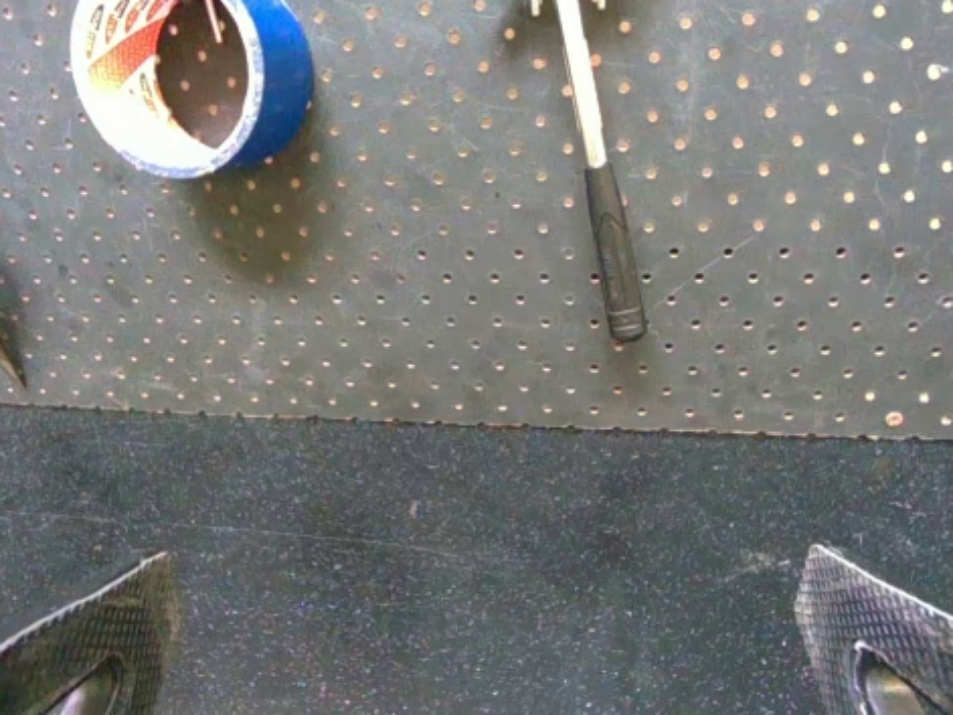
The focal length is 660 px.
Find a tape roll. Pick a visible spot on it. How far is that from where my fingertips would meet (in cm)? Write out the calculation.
Where the fingertips would meet: at (492, 560), depth ~ 9.9 cm
Tape roll: at (122, 19), depth ~ 29.6 cm
Forward = object depth - fingertip depth = 29.6 - 9.9 = 19.7 cm
Right of the fingertips ~ -16.6 cm
Down from the fingertips ~ -18.3 cm
Total distance = sqrt(forward**2 + right**2 + down**2) = sqrt(19.7**2 + (-16.6)**2 + (-18.3)**2) = 31.6 cm
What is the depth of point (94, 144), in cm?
35.8
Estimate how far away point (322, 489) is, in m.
0.354
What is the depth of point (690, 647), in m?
0.257
